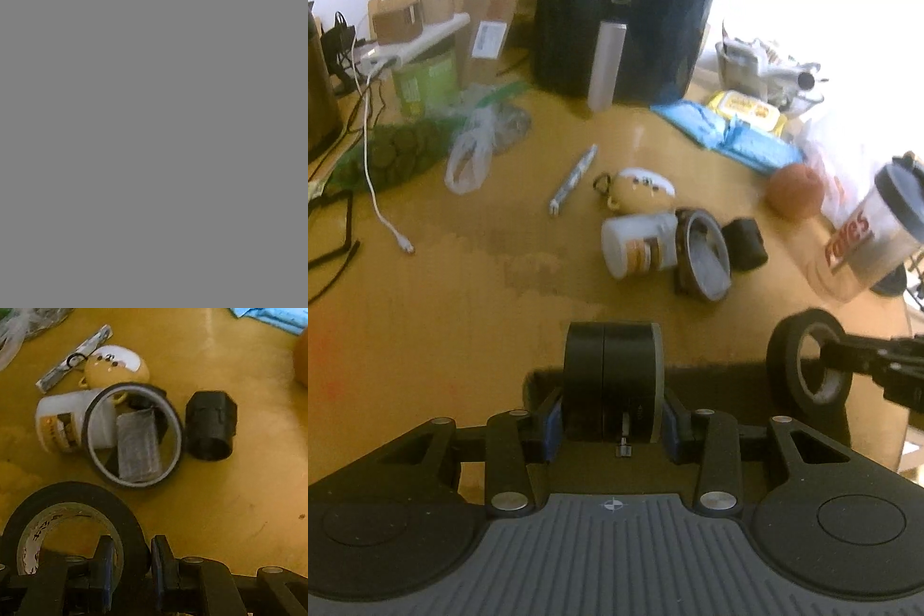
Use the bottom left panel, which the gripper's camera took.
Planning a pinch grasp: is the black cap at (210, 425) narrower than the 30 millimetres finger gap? no
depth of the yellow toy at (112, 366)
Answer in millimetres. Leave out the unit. 346
